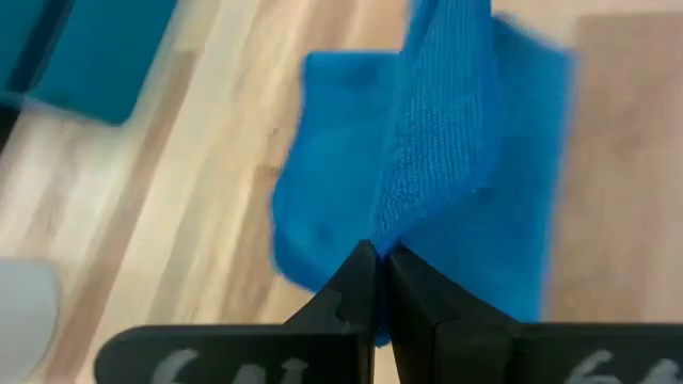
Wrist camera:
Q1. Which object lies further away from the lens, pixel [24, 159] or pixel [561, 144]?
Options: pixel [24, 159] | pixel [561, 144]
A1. pixel [24, 159]

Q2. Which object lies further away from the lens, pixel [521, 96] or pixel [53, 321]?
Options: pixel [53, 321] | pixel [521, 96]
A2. pixel [53, 321]

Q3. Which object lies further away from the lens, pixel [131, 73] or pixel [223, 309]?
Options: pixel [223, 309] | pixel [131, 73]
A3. pixel [131, 73]

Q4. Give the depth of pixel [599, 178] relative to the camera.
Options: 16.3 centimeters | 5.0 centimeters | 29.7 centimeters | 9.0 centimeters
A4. 16.3 centimeters

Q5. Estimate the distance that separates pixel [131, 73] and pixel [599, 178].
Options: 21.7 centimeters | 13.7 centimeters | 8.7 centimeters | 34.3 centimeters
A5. 34.3 centimeters

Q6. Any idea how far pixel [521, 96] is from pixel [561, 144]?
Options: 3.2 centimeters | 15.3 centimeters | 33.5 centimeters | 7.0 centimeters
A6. 3.2 centimeters

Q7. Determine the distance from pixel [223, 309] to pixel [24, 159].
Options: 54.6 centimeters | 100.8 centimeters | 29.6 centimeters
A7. 29.6 centimeters

